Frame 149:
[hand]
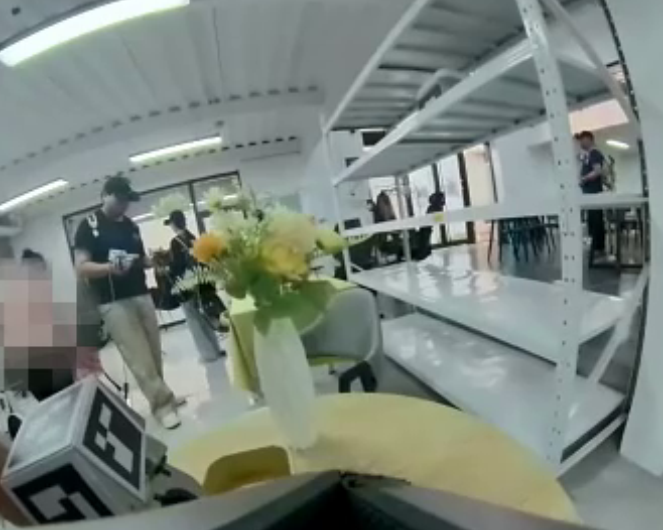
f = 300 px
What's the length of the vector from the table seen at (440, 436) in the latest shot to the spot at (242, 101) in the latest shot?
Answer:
13.7 feet
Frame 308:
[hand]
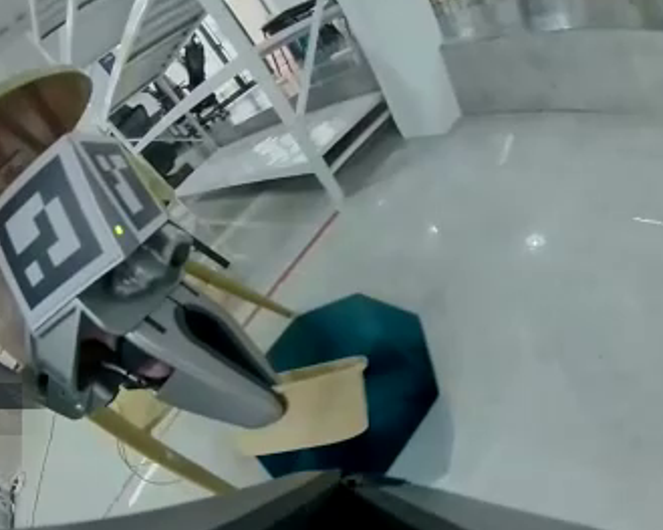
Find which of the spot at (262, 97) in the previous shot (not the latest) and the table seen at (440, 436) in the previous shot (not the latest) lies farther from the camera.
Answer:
the spot at (262, 97) in the previous shot (not the latest)
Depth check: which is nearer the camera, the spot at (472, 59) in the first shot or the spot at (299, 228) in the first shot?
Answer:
the spot at (299, 228) in the first shot
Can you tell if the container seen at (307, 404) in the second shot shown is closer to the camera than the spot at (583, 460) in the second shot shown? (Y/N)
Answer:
Y
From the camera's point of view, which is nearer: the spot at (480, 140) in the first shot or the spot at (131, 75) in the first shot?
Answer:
the spot at (480, 140) in the first shot
